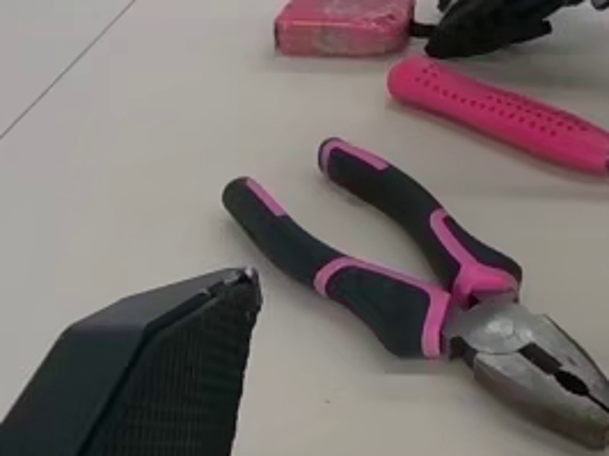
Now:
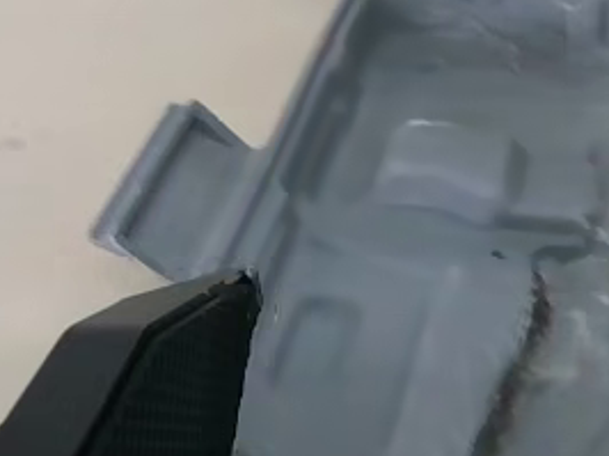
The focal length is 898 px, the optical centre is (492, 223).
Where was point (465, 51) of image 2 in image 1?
out of view
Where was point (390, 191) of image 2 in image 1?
out of view
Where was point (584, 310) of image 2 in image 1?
out of view
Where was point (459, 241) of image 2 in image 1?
out of view
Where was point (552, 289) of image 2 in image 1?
out of view
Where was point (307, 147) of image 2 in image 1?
out of view
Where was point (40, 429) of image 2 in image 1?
on the gripper
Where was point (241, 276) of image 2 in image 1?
on the gripper
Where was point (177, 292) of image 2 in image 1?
on the gripper
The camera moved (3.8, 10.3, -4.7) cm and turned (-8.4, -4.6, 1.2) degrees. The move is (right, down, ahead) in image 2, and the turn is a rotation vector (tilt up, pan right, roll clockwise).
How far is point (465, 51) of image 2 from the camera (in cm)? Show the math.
Same point in image 1: out of view, so can't triangulate
Estimated depth ≈ 24.4 cm
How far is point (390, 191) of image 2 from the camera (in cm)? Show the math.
Same point in image 1: out of view, so can't triangulate
Estimated depth ≈ 20.0 cm
